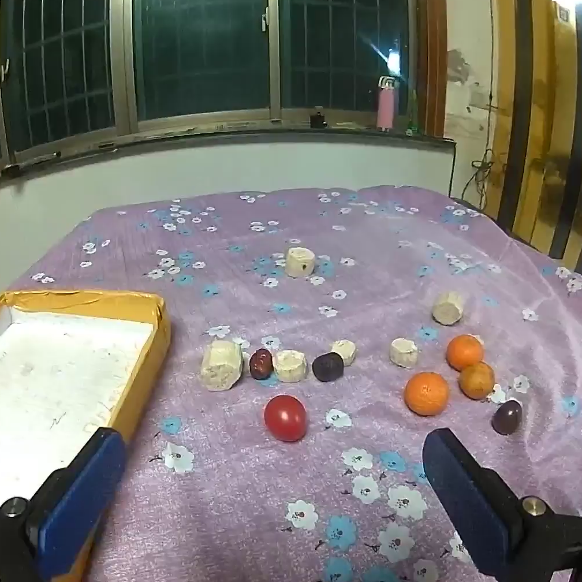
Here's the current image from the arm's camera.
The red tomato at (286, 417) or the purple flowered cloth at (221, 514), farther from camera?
The red tomato.

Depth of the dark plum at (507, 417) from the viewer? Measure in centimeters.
About 22.0 centimetres.

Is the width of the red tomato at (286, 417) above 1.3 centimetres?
Yes.

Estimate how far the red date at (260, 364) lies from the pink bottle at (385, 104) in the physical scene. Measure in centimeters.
About 132.1 centimetres.

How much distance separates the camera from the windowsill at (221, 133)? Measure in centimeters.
About 118.0 centimetres.

